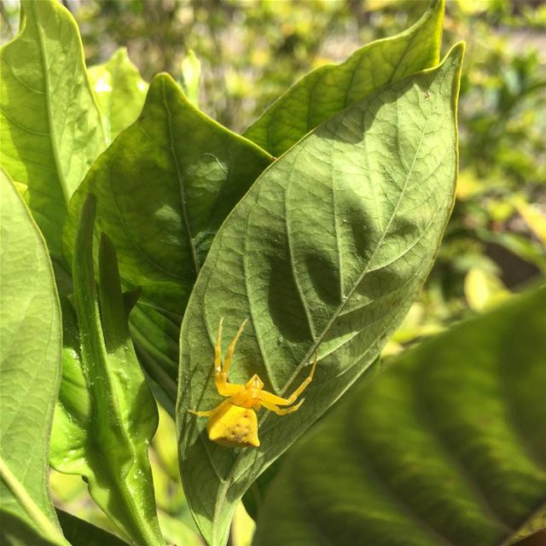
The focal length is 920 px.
How far back from the lens is the sunlit leaf @ (x=166, y=210), in millimetres?
approximately 123 millimetres
